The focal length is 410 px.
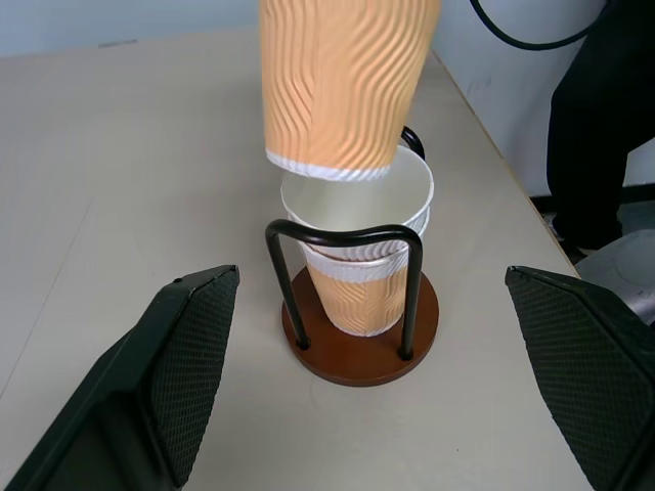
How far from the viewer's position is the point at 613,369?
66mm

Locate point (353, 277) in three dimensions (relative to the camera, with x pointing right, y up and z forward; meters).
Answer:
(0.012, -0.014, 0.190)

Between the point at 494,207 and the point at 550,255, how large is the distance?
0.187 feet

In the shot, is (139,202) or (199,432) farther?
(139,202)

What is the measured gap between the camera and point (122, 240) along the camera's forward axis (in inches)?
13.25

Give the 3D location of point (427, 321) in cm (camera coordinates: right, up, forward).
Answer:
(6.2, -4.7, 25.3)

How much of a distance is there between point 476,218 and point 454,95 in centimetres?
17.9

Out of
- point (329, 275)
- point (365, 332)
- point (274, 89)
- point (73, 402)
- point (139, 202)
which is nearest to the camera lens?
point (73, 402)

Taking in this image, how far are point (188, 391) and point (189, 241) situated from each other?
27.0 cm

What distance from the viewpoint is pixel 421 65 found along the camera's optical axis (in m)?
0.141

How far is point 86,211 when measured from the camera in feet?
1.199

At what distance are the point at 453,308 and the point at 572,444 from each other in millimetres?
194

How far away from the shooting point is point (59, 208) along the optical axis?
37.4 centimetres

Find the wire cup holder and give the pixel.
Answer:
(353, 344)

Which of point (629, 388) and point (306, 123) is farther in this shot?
point (306, 123)

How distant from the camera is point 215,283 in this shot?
8.7 centimetres

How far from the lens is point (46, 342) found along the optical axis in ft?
0.927

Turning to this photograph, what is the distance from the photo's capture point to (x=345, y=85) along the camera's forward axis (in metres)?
0.132
